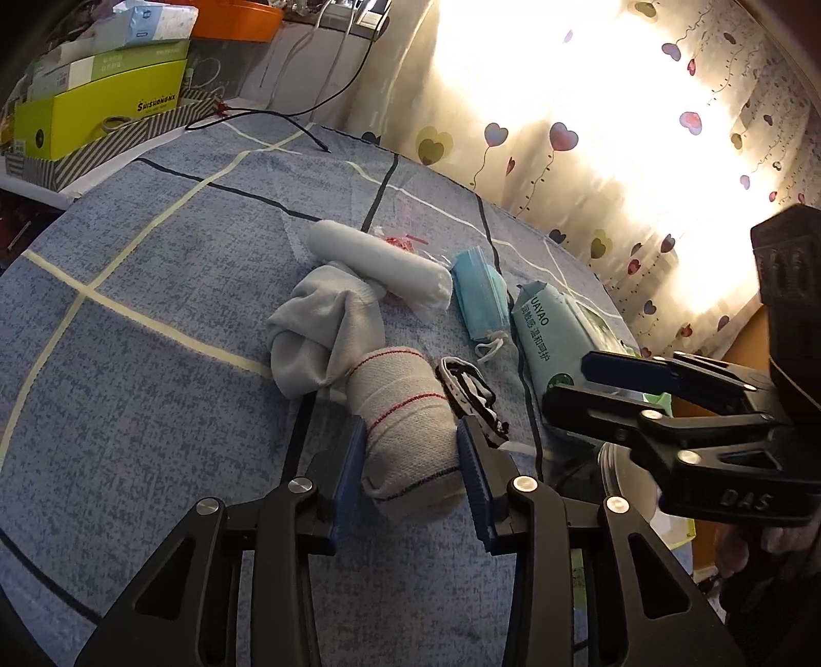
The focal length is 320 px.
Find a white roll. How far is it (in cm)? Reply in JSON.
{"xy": [411, 276], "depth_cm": 17.5}
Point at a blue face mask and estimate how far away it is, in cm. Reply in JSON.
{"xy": [480, 288], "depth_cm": 25.4}
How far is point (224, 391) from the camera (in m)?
0.14
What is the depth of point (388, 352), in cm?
14.5
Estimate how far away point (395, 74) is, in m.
0.36
